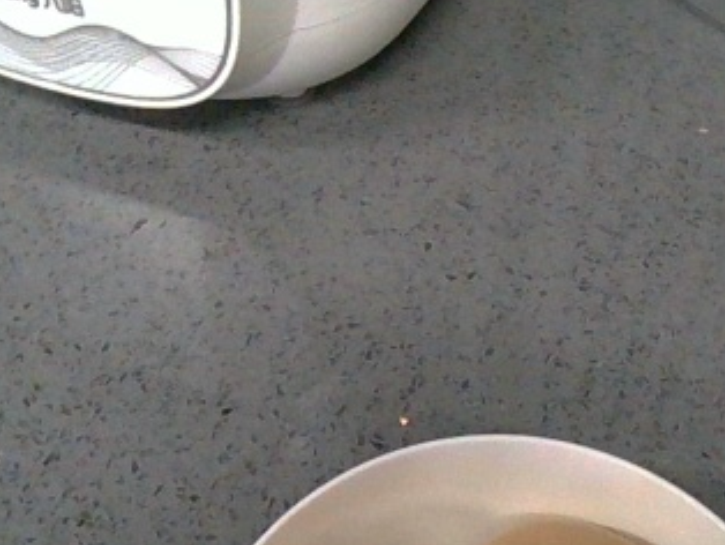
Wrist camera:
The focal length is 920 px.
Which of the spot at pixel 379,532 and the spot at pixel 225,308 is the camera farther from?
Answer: The spot at pixel 225,308.
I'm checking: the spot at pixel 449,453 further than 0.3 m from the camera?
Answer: No.
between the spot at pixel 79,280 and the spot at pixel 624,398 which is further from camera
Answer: The spot at pixel 79,280.
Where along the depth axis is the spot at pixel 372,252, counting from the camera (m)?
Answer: 0.303 m.
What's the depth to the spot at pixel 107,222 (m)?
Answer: 0.320 m.
